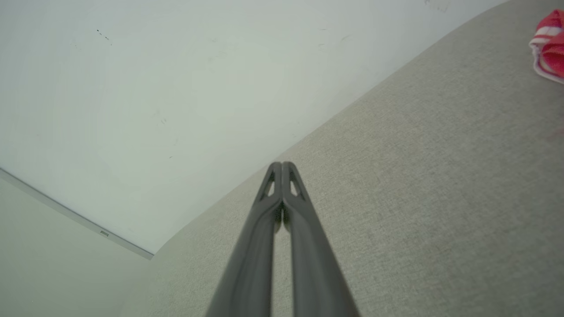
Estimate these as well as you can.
From the camera, how far is the spot at pixel (352, 283)? Answer: 18.5 centimetres
Of the two, the spot at pixel (80, 39) and the spot at pixel (336, 244), which one is farther back? Answer: the spot at pixel (80, 39)
In this image, which is closer: the spot at pixel (507, 136) or the spot at pixel (346, 58)? Answer: the spot at pixel (507, 136)
Depth of the spot at pixel (168, 261) from the viewer? Answer: 52.7 centimetres
What depth does the camera see the spot at pixel (355, 220) at? Answer: 22.3 centimetres
How far is the spot at pixel (355, 220) located from the spot at pixel (80, 39)? Answer: 79.4 centimetres
For the log: distance between the spot at pixel (336, 244) and the spot at pixel (168, 261)? Answer: 48.5 centimetres
